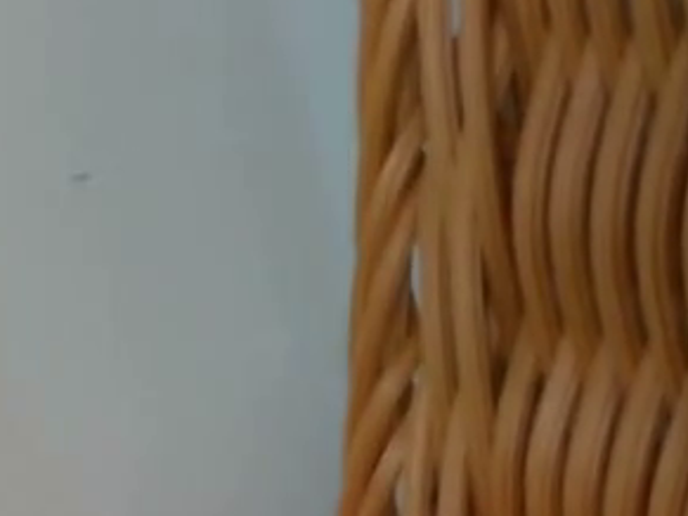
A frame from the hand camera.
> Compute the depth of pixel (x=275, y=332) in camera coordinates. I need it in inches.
Roughly 12.7 in
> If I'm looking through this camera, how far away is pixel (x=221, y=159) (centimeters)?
Roughly 32.1 cm
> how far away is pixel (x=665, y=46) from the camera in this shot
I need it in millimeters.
Roughly 117 mm
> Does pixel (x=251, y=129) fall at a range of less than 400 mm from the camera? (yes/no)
Yes
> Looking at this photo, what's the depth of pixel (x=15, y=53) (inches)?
Roughly 11.4 in
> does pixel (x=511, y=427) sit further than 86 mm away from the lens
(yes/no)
Yes
